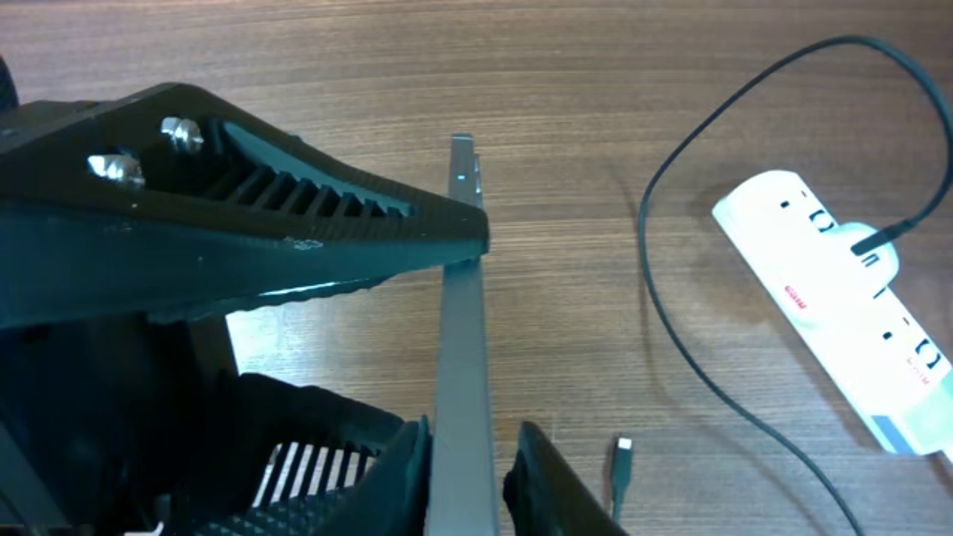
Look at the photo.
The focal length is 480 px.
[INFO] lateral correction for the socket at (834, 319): right
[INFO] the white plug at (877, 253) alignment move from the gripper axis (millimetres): right 253, down 46
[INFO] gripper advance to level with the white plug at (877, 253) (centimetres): 20.6
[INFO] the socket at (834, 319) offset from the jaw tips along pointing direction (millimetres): 207
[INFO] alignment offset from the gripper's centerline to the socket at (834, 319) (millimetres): right 242, down 94
